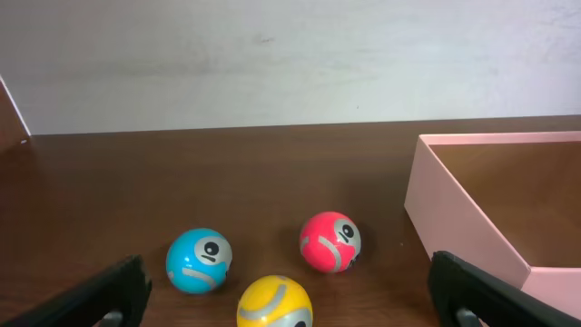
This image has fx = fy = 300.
How far does pixel (288, 124) lie from the point of view of this shot (metres)? Tell me briefly.
I'd say 0.625 m.

How far does pixel (273, 16) lie from the point of view of this shot (metres)? Tell me briefly.
I'd say 0.520 m.

How far does pixel (186, 103) lie from the point of view of this shot (metres)? Tell me briefly.
I'd say 0.597 m.

How far does pixel (37, 202) lie from the point of view of this shot (metres)? Tell me briefly.
I'd say 0.421 m.

How far does pixel (424, 116) lie from the point of view of this shot (metres)? Tell me briefly.
I'd say 0.619 m.

How far does pixel (19, 309) lie from the point of view of this shot (metres)? Tell me briefly.
I'd say 0.276 m.

Estimate the distance from the camera to pixel (295, 289). Report lengths in metres. Tell me briefly.
Depth: 0.222 m.

